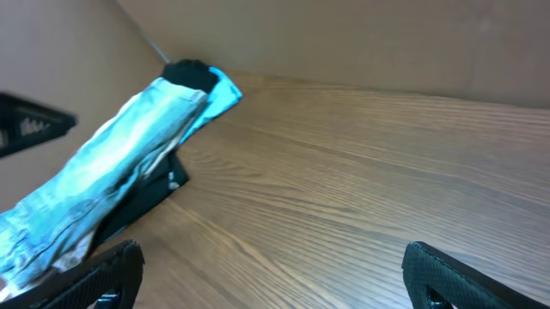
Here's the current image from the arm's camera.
**What's the range from the camera to the point at x=225, y=215? Reply in plain English.**
Somewhere near 49.9 cm.

**Distance from camera: which is greater, the point at x=180, y=94 or the point at x=298, y=240? Reply in plain English.**
The point at x=180, y=94 is further away.

**From this vantage point, how far off is the point at x=222, y=208? Reply in plain English.**
51.0 cm.

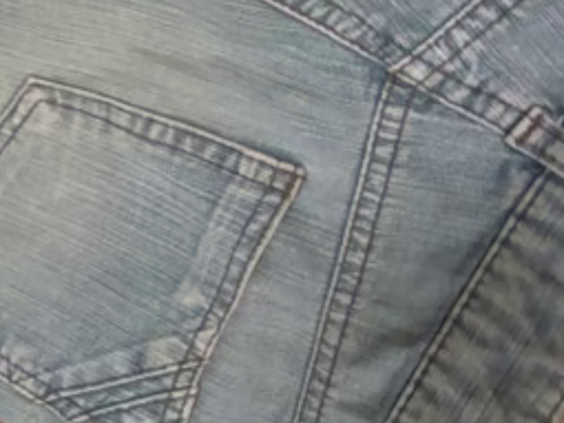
**What's the range from the camera to the point at x=12, y=322? Reply in plain English.**
Somewhere near 28.4 cm.

**Distance from camera: which is greater, the point at x=481, y=249 or the point at x=12, y=357? Reply in plain English.**
The point at x=12, y=357 is further away.

**From this vantage point, how far off is the point at x=434, y=204? Reply in plain English.**
23.6 cm.

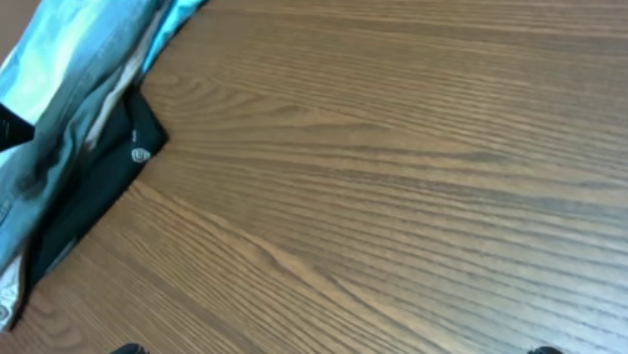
**What's the range from the camera to the point at x=490, y=62? Reply in plain English.**
Somewhere near 34.5 cm.

**Distance from camera: which is greater, the point at x=92, y=325 or the point at x=513, y=172? Reply in plain English.**
The point at x=92, y=325 is further away.

**From this vantage point, how far off is the point at x=25, y=151? Reply in plain English.**
52.7 cm.

